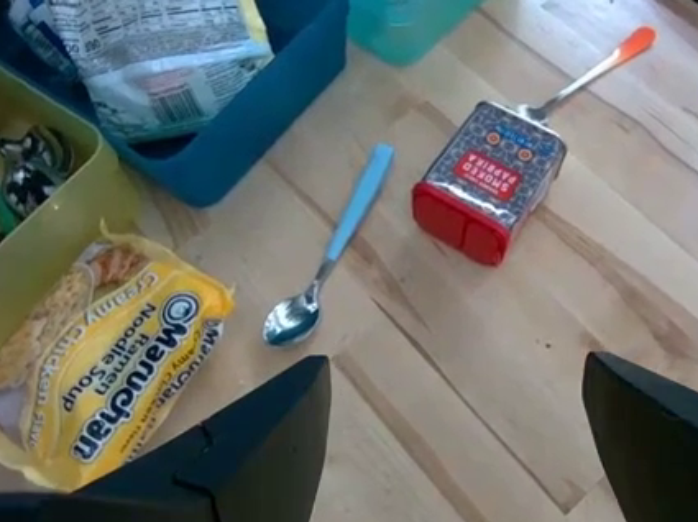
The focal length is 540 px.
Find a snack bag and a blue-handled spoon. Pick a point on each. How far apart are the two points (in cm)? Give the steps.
Snack bag: at (86, 376), depth ≈ 28.1 cm
Blue-handled spoon: at (291, 322), depth ≈ 32.0 cm
Difference across the image ≈ 10.4 cm
Depth difference = 32.0 - 28.1 = 3.9 cm
Distance = √(difference across the image² + depth difference²) = √(10.4² + 3.9²) = 11.1 cm
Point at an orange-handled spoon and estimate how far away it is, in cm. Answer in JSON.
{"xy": [638, 43], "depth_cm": 41.3}
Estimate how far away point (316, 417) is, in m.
0.092
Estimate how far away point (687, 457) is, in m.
0.078
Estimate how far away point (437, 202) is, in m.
0.317
